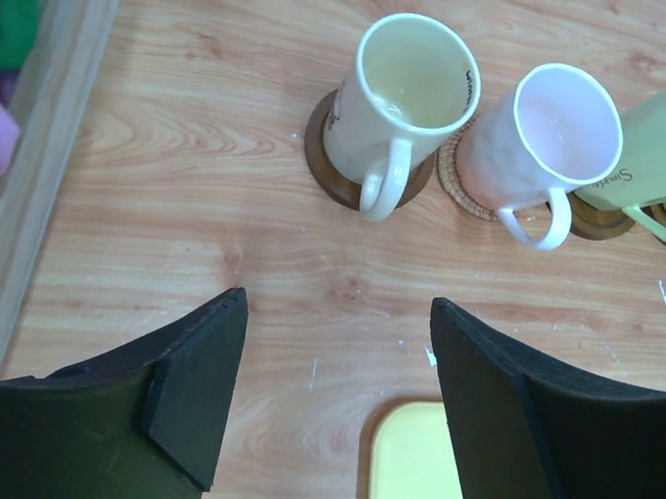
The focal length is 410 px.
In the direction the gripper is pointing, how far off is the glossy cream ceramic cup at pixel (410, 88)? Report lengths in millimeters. 207 millimeters
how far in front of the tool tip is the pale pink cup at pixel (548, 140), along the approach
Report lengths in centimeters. 20.7 centimeters
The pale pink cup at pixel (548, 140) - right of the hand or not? Yes
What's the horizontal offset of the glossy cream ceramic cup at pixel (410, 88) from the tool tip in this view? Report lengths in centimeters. 4.9 centimeters to the right
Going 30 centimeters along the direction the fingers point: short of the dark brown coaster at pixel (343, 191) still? No
